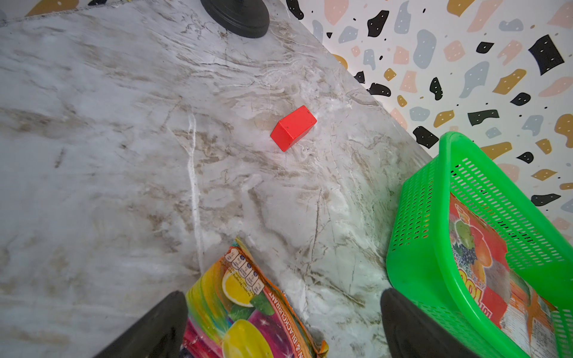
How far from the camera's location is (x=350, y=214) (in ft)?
0.89

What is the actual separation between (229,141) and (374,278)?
0.773 feet

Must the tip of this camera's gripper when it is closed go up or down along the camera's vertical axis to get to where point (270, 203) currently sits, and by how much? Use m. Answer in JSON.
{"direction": "up", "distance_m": 0.033}

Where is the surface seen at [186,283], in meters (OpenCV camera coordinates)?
(-0.079, 0.074, 0.165)

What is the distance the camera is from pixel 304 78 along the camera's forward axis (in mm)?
345

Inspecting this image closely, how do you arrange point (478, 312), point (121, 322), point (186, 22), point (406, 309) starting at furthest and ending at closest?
point (186, 22) → point (478, 312) → point (121, 322) → point (406, 309)

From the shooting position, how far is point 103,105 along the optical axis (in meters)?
0.19

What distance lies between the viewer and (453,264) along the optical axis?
0.17 metres

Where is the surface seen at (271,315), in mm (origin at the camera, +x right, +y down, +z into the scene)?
(-9, 97, 162)

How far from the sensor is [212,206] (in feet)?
0.64

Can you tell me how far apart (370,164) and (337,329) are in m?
0.23

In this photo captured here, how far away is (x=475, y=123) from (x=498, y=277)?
0.29m

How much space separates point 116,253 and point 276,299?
12.9cm

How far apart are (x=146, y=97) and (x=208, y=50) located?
0.11 m

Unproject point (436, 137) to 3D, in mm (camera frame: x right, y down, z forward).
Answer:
(340, -101, 446)

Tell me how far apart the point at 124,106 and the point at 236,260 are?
0.18 m

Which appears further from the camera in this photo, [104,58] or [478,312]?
[104,58]

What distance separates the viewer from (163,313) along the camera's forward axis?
0.08m

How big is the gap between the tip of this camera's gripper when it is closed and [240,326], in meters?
0.07

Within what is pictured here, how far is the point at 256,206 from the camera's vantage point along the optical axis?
0.22 meters

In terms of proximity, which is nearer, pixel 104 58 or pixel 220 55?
pixel 104 58

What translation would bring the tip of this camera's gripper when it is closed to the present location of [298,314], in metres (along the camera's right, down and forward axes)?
(0.015, 0.065, 0.100)

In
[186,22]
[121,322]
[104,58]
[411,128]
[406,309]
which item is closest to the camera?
[406,309]

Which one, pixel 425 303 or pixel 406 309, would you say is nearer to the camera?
pixel 406 309

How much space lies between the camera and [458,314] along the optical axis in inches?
7.27

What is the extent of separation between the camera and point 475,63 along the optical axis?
1.139ft

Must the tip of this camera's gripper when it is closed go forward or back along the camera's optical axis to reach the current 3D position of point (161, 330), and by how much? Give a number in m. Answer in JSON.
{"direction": "back", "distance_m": 0.020}
